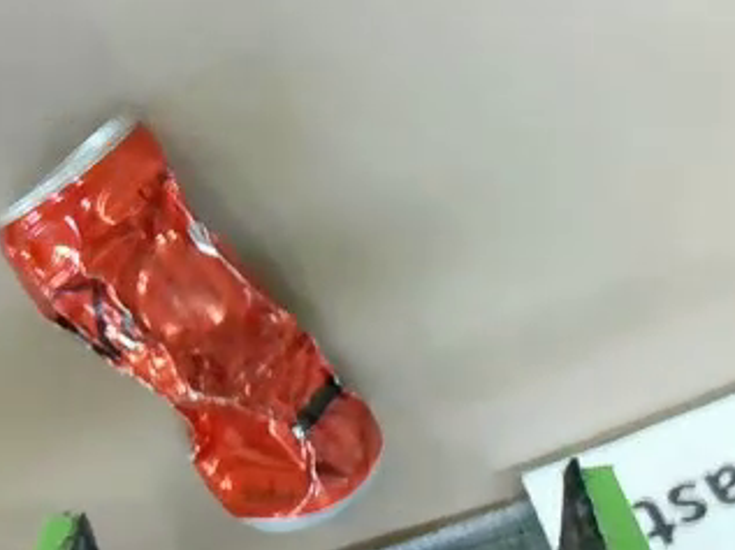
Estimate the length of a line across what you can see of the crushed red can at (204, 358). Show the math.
Real size ~ 11.9 cm
Opposite edges: (55, 169), (326, 514)
Size in the image = sqrt((326 - 55)**2 + (514 - 169)**2) = 439 px
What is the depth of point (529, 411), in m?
0.284
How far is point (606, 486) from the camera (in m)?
0.129
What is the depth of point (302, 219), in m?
0.252
